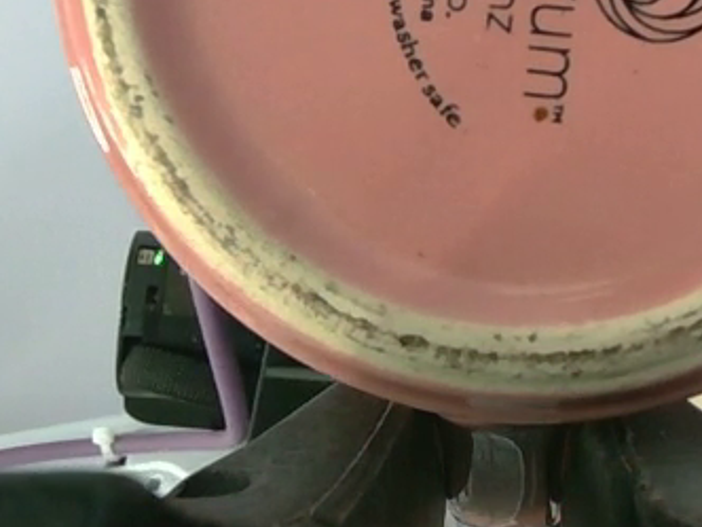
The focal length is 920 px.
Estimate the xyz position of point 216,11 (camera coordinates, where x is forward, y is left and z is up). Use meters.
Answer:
(0.077, 0.011, 0.021)

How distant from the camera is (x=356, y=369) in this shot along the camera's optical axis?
8.0cm

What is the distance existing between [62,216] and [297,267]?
0.648 metres

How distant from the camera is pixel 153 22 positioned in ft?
0.252

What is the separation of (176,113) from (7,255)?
665mm

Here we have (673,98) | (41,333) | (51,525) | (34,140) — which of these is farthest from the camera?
(41,333)

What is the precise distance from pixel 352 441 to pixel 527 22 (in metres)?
0.041

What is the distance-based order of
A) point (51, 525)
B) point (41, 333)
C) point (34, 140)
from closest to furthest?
point (51, 525), point (34, 140), point (41, 333)

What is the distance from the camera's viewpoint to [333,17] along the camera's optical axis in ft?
0.249

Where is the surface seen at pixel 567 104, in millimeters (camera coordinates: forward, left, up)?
(73, -18, 13)

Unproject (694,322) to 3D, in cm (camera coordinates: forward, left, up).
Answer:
(7.2, -2.8, -0.5)

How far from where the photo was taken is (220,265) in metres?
0.079

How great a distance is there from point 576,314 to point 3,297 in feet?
2.302

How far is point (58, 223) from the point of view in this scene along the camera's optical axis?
2.283ft

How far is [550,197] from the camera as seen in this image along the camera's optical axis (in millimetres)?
74

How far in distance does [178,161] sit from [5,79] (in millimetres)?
601

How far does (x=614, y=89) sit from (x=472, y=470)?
0.065 metres

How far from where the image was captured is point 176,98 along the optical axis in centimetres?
7.8

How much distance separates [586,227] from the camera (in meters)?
0.074

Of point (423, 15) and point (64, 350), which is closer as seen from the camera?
point (423, 15)

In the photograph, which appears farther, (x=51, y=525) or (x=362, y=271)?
(x=362, y=271)

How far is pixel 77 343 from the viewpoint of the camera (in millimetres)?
759

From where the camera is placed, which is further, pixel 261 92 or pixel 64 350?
pixel 64 350
